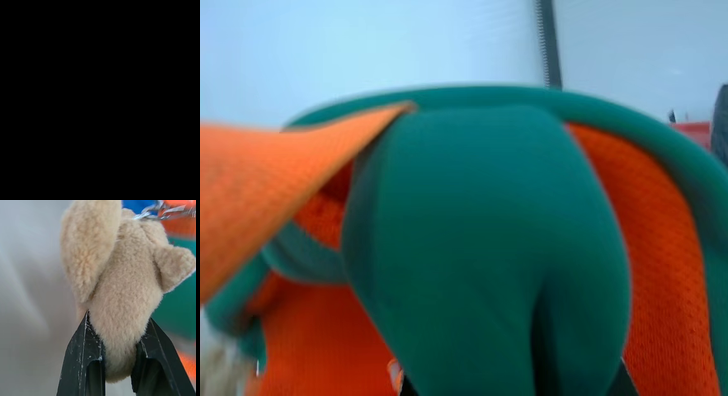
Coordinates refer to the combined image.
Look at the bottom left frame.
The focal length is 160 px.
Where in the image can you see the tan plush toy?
(120, 301)

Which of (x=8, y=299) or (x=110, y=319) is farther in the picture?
(x=8, y=299)

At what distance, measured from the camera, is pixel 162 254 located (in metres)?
0.066

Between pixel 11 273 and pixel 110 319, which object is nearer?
pixel 110 319

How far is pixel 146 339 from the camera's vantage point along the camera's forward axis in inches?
2.42

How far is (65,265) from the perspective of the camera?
0.217 feet

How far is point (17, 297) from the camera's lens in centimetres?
13.0

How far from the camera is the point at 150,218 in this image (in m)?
0.088

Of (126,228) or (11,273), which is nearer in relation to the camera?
(126,228)

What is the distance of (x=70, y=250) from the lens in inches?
2.48

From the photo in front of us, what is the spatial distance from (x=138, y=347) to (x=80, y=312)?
30mm

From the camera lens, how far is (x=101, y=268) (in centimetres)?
6.5

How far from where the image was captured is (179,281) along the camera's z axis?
6.7 cm

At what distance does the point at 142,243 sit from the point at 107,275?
21 millimetres

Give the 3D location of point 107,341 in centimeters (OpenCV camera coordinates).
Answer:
(0.4, 1.7, 6.3)

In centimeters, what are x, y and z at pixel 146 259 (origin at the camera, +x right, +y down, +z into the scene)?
(2.0, -1.6, 6.6)

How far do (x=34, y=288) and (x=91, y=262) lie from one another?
0.098m

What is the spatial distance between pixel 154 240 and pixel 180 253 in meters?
0.013
